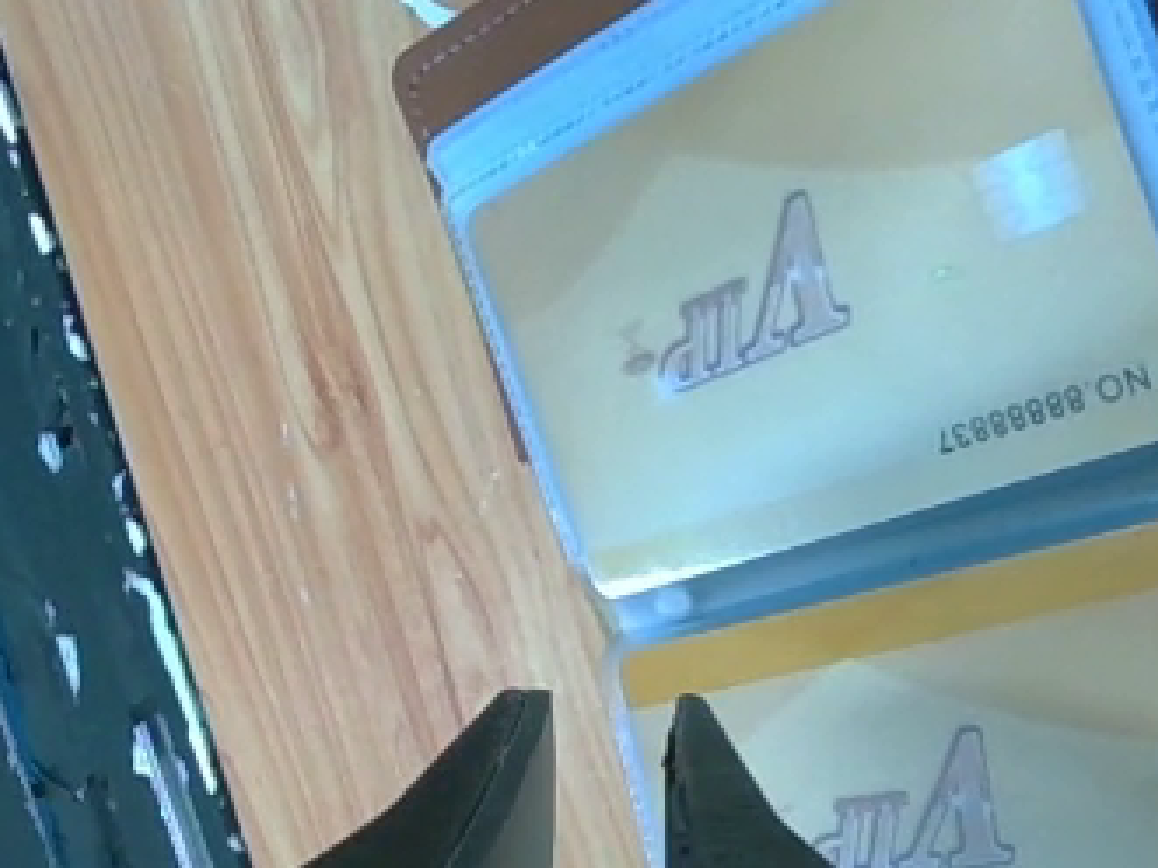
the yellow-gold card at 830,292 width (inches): 2.1
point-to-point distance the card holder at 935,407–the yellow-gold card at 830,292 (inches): 0.7
